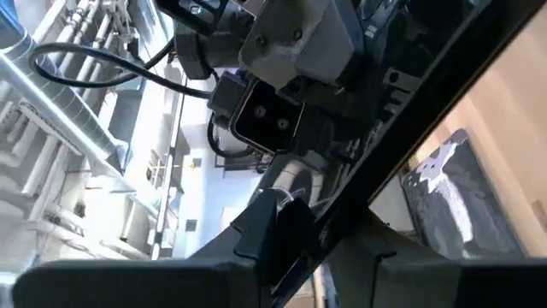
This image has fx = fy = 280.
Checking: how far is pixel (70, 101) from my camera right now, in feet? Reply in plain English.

The camera sees pixel (70, 101) at a depth of 8 ft.

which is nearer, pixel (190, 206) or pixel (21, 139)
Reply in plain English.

Of pixel (21, 139) and pixel (190, 206), the one nearer the lens is pixel (21, 139).

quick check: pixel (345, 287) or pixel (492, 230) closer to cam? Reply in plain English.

Of pixel (345, 287) and pixel (492, 230), nearest the camera position is pixel (345, 287).

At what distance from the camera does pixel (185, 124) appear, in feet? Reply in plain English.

From where the picture was taken, pixel (185, 124) is about 14 ft away.

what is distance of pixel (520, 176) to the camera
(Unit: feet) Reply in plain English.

As far as I can tell, pixel (520, 176) is 1 ft from the camera.

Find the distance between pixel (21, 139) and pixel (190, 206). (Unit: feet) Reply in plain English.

The distance separating pixel (21, 139) and pixel (190, 206) is roughly 7 ft.

